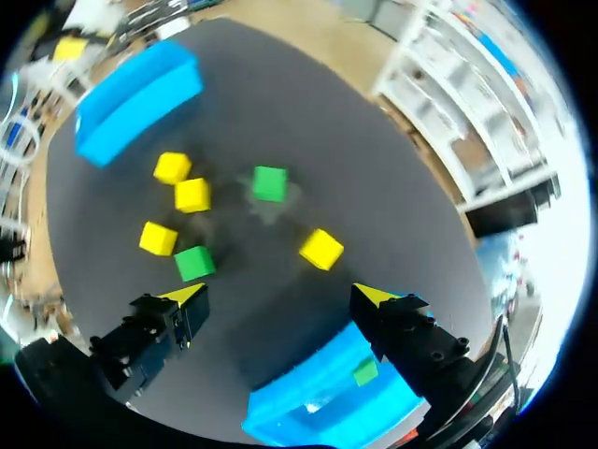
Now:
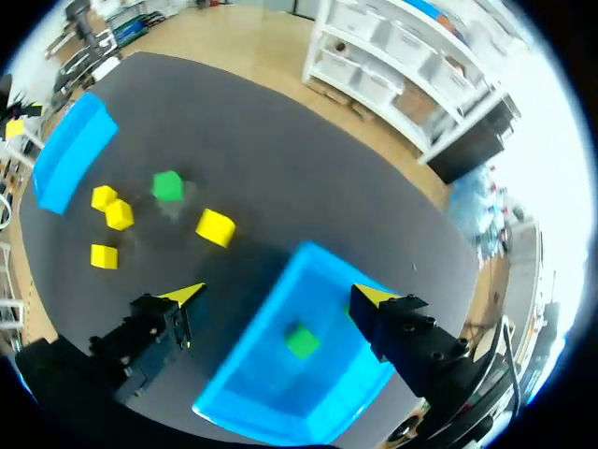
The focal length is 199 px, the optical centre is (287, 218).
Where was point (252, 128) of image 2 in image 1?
[365, 148]
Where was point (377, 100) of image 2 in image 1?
[438, 137]
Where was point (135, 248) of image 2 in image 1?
[204, 240]
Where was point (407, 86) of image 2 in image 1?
[469, 133]
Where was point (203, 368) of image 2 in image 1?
[249, 380]
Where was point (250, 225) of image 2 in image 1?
[349, 253]
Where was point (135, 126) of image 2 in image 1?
[225, 93]
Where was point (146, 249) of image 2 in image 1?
[219, 245]
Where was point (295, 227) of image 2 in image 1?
[386, 265]
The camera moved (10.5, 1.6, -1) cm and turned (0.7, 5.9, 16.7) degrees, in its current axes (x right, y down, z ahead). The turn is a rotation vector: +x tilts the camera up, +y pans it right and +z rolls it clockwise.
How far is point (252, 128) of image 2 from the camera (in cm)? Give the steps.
Match in image 1: (365, 148)
Lens distortion: too large to triangulate
Estimated depth ~ 27.7 cm
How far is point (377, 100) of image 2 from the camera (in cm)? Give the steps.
Match in image 1: (438, 137)
Lens distortion: too large to triangulate
Estimated depth ~ 107.3 cm
